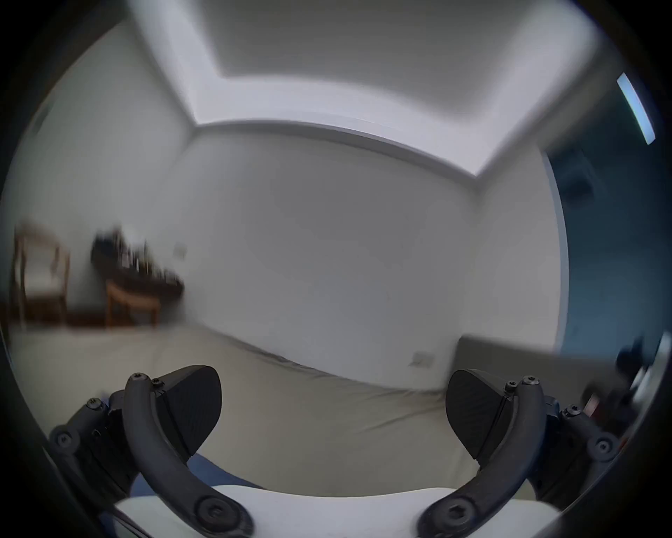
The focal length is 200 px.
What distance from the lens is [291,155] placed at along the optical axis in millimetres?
1583

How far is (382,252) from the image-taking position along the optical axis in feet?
4.687

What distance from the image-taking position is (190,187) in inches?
61.11

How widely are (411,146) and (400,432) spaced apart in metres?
1.984

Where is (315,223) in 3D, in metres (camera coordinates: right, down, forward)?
(-0.160, -0.353, 1.471)

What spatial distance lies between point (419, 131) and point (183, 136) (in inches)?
100.56

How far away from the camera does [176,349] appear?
0.802 m

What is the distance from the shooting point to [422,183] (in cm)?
153.2

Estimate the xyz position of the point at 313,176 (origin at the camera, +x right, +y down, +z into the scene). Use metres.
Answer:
(-0.194, -0.779, 1.541)

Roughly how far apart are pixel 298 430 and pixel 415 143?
7.173 feet

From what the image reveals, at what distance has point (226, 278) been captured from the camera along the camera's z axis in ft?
4.611

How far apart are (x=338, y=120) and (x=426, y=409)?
2348 millimetres

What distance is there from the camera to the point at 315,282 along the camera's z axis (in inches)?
55.01

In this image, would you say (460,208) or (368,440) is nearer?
(368,440)

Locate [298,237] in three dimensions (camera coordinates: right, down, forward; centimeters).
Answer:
(-28.0, -24.2, 145.3)

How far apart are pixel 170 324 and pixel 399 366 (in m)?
1.953

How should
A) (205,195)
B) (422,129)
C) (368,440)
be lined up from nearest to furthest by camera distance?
(368,440) < (422,129) < (205,195)

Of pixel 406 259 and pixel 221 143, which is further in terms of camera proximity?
pixel 221 143

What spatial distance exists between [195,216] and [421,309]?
6.798 ft

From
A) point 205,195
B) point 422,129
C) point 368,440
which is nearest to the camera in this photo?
point 368,440

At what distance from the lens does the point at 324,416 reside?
2.423ft

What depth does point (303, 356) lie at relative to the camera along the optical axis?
131.2cm

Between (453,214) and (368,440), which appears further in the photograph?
(453,214)
